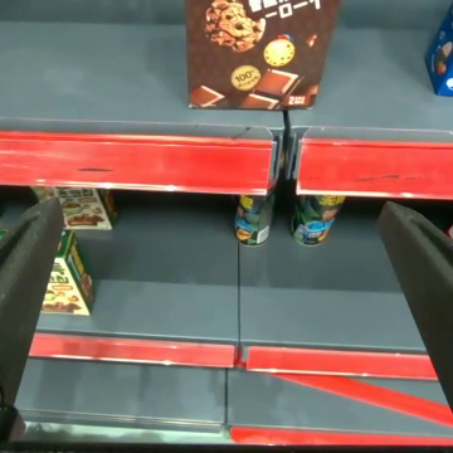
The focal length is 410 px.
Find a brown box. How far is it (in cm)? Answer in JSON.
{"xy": [259, 39], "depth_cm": 27.2}
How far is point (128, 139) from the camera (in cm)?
30.4
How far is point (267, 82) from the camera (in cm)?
29.3
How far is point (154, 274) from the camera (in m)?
0.62
